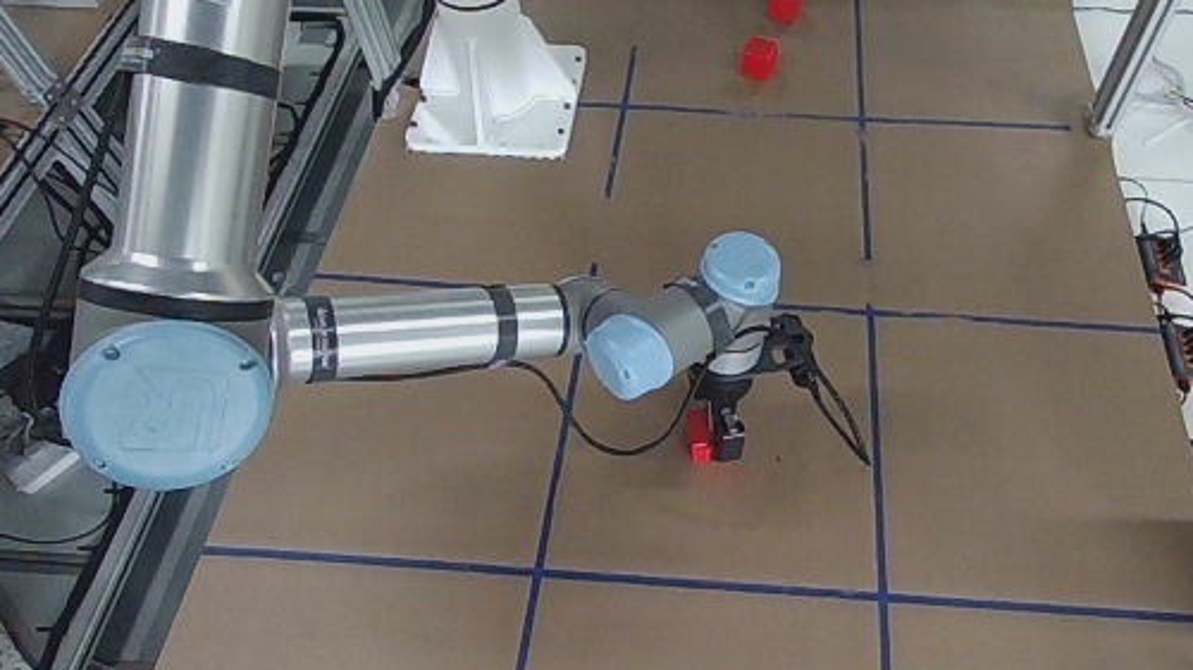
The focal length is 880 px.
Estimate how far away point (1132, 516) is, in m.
1.061
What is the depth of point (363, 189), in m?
1.359
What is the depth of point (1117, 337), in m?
1.212
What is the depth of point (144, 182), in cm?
56.1
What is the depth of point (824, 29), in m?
1.602
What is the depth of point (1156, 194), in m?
1.508
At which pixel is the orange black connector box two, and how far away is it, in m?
(1184, 335), 1.297 m
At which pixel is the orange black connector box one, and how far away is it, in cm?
(1160, 251), 138.7 cm
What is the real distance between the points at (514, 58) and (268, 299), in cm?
86.8
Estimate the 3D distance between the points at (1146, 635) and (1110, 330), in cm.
42.2
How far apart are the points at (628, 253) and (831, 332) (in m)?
0.320
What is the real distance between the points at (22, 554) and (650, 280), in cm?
149.8
